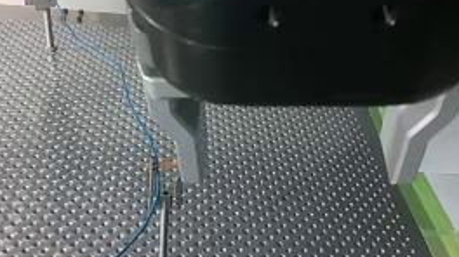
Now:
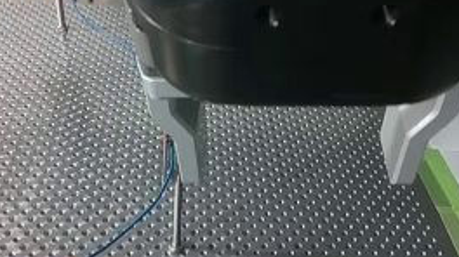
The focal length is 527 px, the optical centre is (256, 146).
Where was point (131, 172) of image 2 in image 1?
[117, 195]
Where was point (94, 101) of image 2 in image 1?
[82, 123]
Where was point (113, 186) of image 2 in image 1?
[100, 210]
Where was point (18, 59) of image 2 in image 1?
[6, 80]
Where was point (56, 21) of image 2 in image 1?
[45, 41]
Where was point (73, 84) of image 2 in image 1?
[61, 105]
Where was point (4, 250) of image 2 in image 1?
out of view
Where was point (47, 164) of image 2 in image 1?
[34, 187]
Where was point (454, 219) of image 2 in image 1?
[439, 243]
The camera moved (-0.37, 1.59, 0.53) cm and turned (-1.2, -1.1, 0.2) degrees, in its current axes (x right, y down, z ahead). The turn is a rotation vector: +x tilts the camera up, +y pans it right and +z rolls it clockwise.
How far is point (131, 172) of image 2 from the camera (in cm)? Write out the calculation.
Same point in image 1: (117, 195)
Lens distortion: small
With the camera's turn undone = (117, 195) rotated by (1.2, 1.1, -0.2) degrees = (128, 184)
Parallax in y = 184 - 172 = 12 px
Pixels from centre = 184 - 146 = 38 px
Depth = (focal length * move down - pixels from centre * move ahead) / parallax = (527 * 1.59 - 38 * 0.53) / 12 = (837.93 - 20.14) / 12 = 817.79 / 12 = 68.1 cm
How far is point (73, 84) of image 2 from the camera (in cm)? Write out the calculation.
Same point in image 1: (61, 105)
Lens distortion: small
With the camera's turn undone = (61, 105) rotated by (1.2, 1.1, -0.2) degrees = (72, 95)
Parallax in y = 95 - 84 = 11 px
Pixels from centre = 95 - 146 = -51 px
Depth = (focal length * move down - pixels from centre * move ahead) / parallax = (527 * 1.59 - (-51) * 0.53) / 11 = (837.93 - (-27.03)) / 11 = 864.96 / 11 = 78.6 cm
